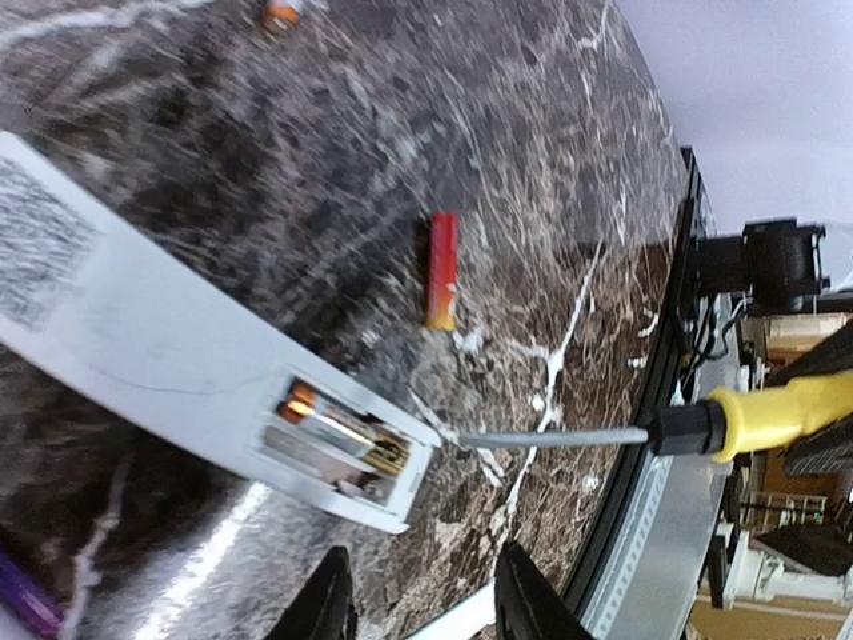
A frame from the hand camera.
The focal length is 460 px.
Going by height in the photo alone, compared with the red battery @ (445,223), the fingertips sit lower.
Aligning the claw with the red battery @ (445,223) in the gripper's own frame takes 0.8cm to the right and 5.3cm up.
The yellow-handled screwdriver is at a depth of 9.0cm.
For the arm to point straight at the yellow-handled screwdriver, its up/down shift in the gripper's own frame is 2.8cm up.
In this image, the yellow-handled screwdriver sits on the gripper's right.
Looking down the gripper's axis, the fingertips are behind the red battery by 10.3cm.
